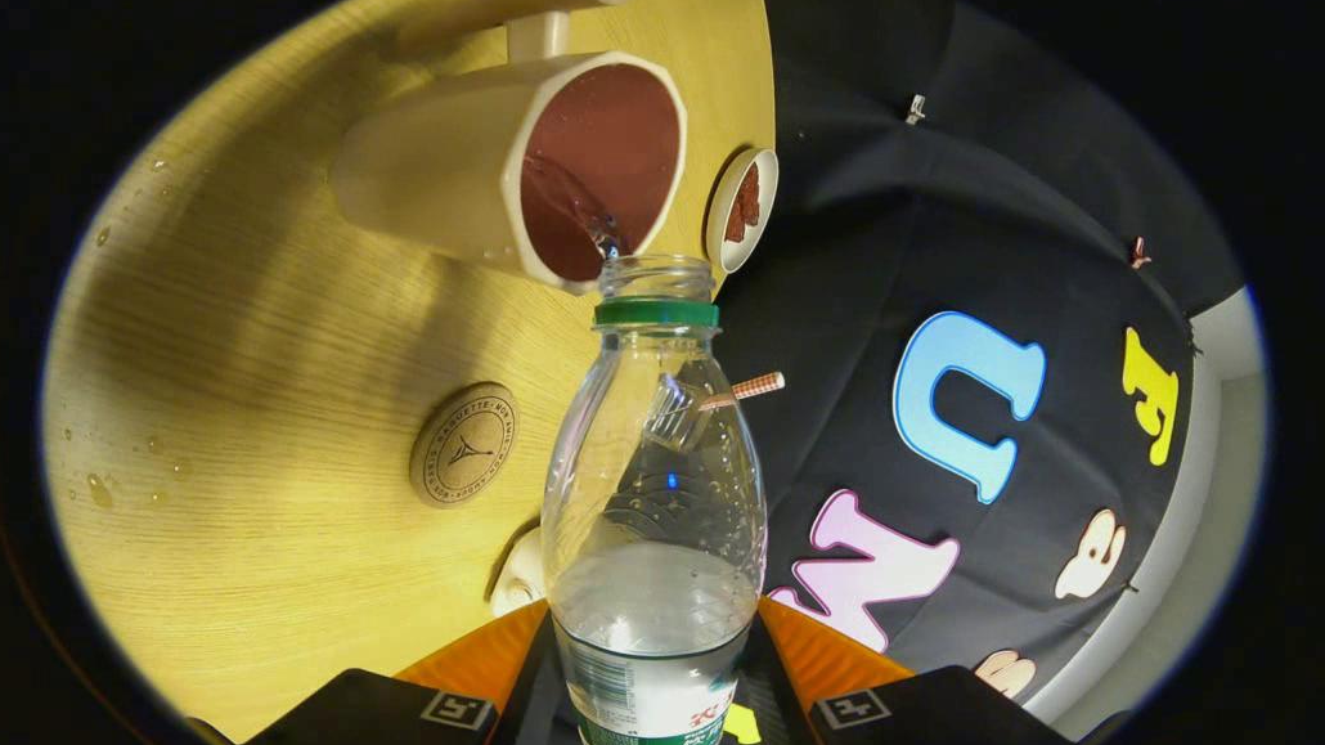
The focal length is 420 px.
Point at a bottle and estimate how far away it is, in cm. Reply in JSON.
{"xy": [655, 508], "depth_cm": 9.2}
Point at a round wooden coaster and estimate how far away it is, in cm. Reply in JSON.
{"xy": [467, 438], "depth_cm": 22.7}
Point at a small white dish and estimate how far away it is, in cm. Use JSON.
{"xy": [724, 251], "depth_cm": 51.1}
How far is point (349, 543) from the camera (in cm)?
16.2
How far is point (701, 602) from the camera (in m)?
0.094
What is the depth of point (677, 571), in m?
0.093
